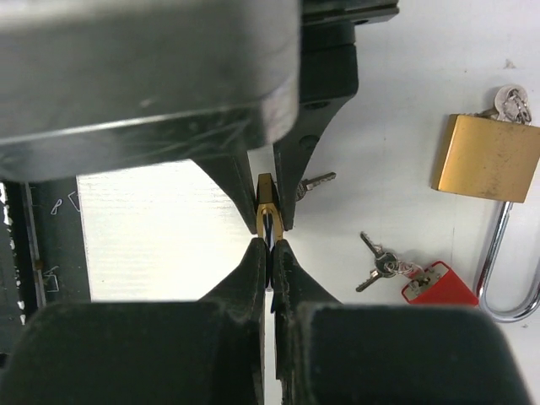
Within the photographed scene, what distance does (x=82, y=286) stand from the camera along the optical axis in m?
0.233

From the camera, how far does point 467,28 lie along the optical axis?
192 millimetres

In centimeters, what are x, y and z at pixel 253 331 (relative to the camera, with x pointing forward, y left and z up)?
(4.7, 0.3, -1.8)

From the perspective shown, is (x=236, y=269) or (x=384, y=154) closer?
(x=236, y=269)

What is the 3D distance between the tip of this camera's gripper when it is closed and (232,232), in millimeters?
66

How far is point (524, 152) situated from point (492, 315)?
10.8 cm

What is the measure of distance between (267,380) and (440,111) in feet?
0.595

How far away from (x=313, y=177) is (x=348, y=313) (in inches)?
6.87

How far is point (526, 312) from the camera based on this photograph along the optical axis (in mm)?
218

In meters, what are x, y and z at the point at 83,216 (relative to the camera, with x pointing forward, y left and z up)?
(0.208, 0.120, -0.006)

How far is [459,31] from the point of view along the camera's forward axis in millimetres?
192

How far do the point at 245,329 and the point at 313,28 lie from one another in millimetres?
69

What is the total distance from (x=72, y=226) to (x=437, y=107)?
251 mm

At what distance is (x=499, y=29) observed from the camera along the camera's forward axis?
0.192 m

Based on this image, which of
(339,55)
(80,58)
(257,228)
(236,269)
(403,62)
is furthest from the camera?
(403,62)

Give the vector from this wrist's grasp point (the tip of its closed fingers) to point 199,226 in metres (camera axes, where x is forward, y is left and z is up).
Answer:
(0.060, 0.046, 0.006)

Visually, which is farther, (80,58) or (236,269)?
(236,269)

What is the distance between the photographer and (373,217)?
210mm

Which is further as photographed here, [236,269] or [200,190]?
[200,190]

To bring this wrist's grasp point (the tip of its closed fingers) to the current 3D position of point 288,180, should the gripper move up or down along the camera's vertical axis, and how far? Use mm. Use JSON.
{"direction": "up", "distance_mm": 30}

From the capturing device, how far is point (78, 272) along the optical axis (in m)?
0.232

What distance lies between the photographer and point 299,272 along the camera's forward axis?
0.336ft

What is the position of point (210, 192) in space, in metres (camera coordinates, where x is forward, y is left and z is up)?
(0.206, 0.039, 0.008)

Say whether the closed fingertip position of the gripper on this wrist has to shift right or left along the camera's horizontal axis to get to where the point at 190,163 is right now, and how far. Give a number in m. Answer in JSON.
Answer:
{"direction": "left", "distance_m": 0.050}

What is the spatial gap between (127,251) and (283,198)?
0.386 ft

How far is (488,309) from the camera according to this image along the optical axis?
218 millimetres

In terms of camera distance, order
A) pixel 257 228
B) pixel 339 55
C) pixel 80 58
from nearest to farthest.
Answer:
1. pixel 80 58
2. pixel 339 55
3. pixel 257 228
